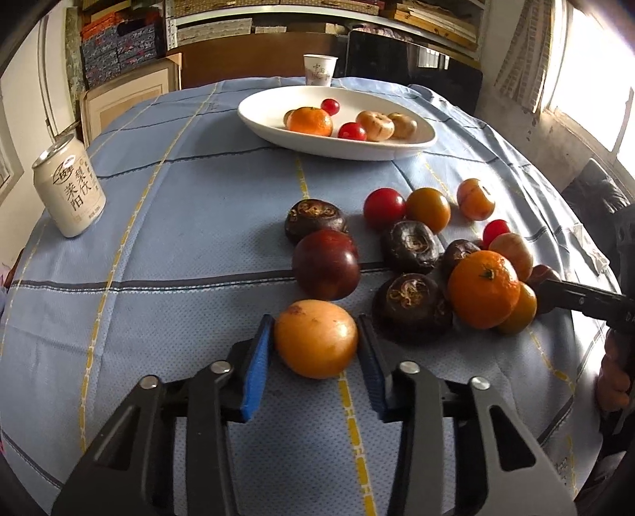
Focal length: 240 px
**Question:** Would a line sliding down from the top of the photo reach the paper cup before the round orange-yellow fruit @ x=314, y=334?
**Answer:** Yes

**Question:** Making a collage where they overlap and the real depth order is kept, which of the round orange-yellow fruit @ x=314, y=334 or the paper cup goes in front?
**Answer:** The round orange-yellow fruit

